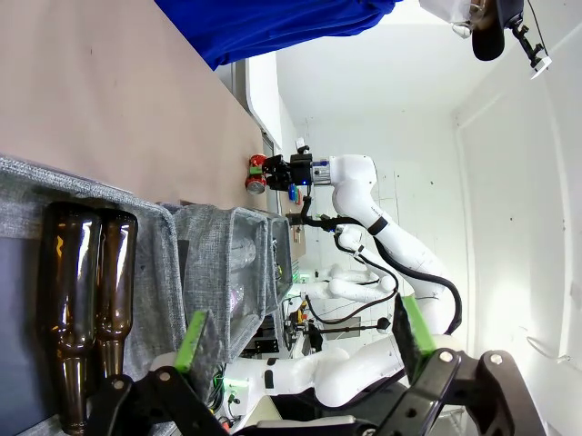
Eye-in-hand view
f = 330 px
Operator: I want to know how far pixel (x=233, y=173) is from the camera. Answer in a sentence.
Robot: The depth of pixel (x=233, y=173) is 0.80 metres.
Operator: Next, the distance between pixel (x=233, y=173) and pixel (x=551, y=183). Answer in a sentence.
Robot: A string stretched from pixel (x=233, y=173) to pixel (x=551, y=183) would measure 2.40 metres.
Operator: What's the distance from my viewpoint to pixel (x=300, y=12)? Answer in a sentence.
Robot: From the viewpoint of this photo, pixel (x=300, y=12) is 0.52 metres away.
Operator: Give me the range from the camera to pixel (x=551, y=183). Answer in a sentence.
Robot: Seen from the camera, pixel (x=551, y=183) lies at a depth of 1.93 metres.
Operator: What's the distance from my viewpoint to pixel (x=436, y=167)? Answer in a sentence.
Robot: The distance between the lens and pixel (x=436, y=167) is 3.68 metres.
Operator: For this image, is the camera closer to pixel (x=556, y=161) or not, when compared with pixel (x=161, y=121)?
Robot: No.
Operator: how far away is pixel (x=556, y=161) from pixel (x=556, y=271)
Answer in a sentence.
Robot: The direct distance between pixel (x=556, y=271) and pixel (x=556, y=161) works out to 0.83 metres.
